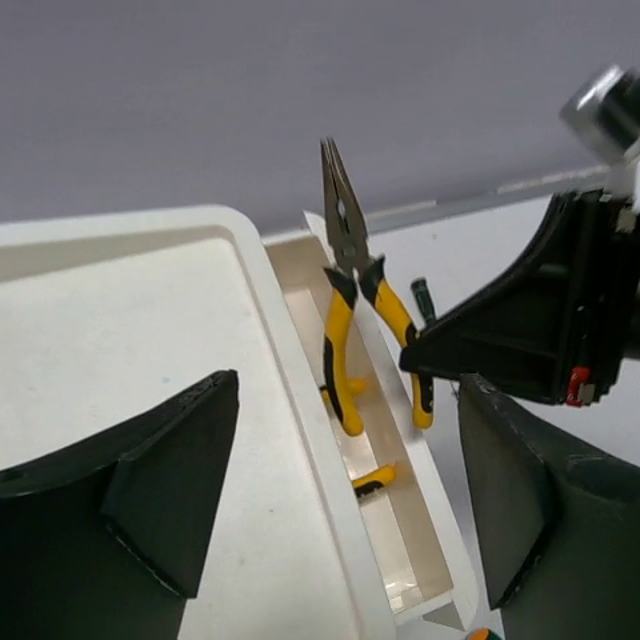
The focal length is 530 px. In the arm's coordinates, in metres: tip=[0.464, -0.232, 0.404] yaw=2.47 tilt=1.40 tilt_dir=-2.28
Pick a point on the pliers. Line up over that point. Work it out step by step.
Pliers: pixel (343, 216)
Going straight down, the gripper lands at: (299, 487)
Error right in the picture ≈ 0.009 m
Error up in the picture ≈ 0.126 m
Picture right, in the arm's axes = (cos(yaw), sin(yaw)) = (cos(2.47), sin(2.47)) = (-0.783, 0.622)
Picture up, in the arm's axes = (-sin(yaw), cos(yaw)) = (-0.622, -0.783)
Move = error right × picture right + error up × picture up = 0.009 × (-0.783, 0.622) + 0.126 × (-0.622, -0.783) = (-0.085, -0.093) m
Goal = tip + move = (0.464, -0.232) + (-0.085, -0.093) = (0.379, -0.325) m
Length of the move = √((-0.085)² + (-0.093)²) = 0.126 m
Lined up already (within 0.02 m)? 0.126 ≥ 0.02, so no
